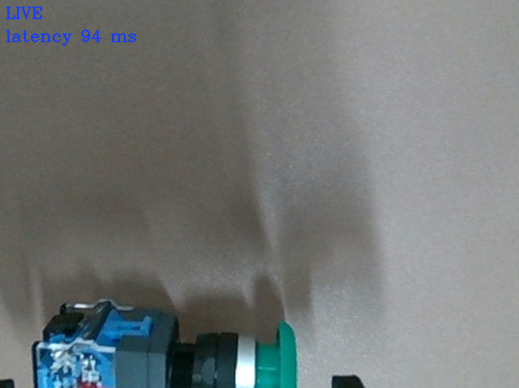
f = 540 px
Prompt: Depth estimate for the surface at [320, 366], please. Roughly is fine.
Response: approx. 0.19 m

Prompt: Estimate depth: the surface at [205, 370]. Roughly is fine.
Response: approx. 0.16 m

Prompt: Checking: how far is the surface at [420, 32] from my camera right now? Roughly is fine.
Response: approx. 0.17 m

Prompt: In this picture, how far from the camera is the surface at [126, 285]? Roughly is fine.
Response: approx. 0.17 m

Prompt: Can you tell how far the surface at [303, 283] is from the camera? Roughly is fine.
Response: approx. 0.18 m

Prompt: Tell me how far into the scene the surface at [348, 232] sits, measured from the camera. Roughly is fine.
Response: approx. 0.18 m

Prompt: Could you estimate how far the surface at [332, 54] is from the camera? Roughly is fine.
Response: approx. 0.17 m

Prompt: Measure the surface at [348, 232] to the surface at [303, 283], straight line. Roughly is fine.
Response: approx. 0.02 m

